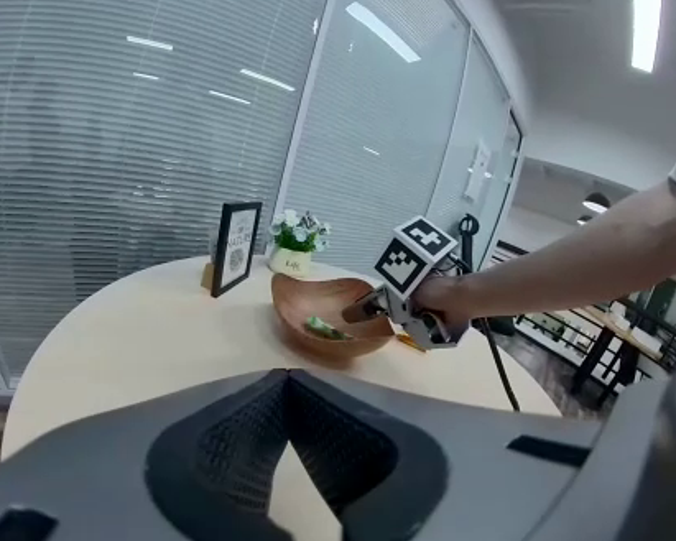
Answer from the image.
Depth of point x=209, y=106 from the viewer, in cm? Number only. 59.4
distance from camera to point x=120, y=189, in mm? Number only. 525
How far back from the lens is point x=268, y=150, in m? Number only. 0.786
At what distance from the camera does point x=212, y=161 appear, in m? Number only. 0.679
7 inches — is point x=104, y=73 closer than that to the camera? nope
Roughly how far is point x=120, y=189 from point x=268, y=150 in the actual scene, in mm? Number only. 507
